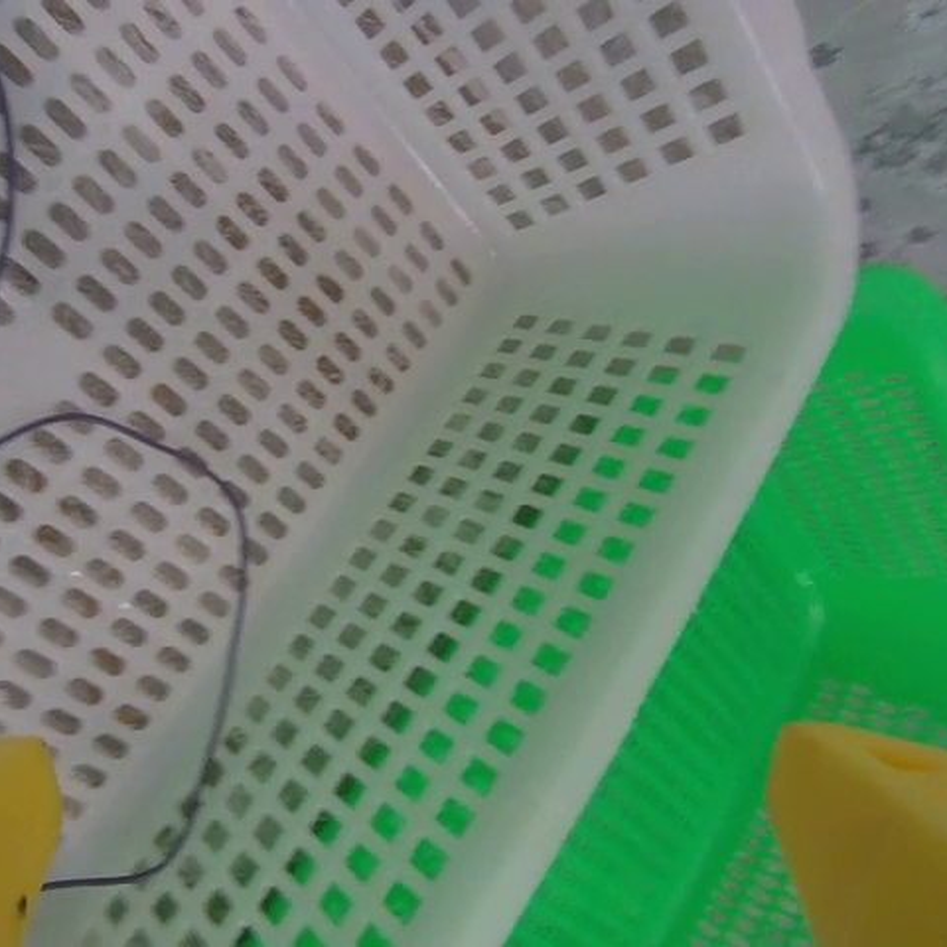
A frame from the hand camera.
Q1. If the green basket at 869,600 is the target, which direction of camera turn would worsen the aim, left or right?
A1. left

Q2. Does a rightward nudge carry the green basket at 869,600 toward the centre or away from the centre of the image?
A2. away from the centre

